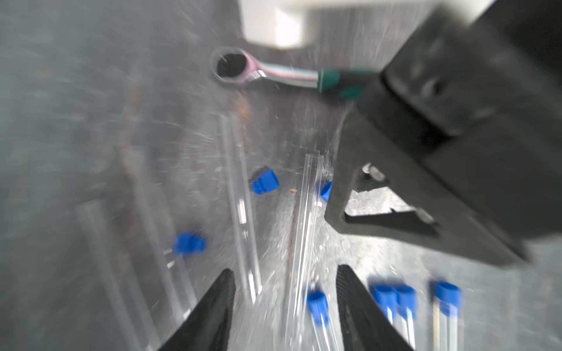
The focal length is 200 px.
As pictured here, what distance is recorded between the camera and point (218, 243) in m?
0.17

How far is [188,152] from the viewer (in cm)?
17.4

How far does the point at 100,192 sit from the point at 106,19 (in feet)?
0.49

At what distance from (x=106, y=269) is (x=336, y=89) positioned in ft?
0.80

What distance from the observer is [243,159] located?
17.2 centimetres

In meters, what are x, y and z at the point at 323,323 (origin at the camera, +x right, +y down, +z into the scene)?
(0.033, 0.119, 0.162)

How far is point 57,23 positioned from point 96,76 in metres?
0.06

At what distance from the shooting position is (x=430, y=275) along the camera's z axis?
6.45 inches

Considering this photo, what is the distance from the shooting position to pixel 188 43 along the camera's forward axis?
0.589ft

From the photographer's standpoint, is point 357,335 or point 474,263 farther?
point 474,263

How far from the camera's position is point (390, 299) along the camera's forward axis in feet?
0.49

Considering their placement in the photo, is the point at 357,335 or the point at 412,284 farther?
the point at 412,284

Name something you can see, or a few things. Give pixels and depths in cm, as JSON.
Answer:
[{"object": "ratchet wrench", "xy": [273, 73], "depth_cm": 16.7}, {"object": "unstoppered test tube", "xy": [301, 230], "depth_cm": 16.8}]

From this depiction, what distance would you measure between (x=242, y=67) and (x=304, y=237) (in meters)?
0.14

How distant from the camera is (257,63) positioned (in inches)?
6.46

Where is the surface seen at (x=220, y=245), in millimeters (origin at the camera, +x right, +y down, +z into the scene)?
(-54, 60, 168)

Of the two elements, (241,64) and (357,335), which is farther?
(241,64)

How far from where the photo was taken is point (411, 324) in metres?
0.16
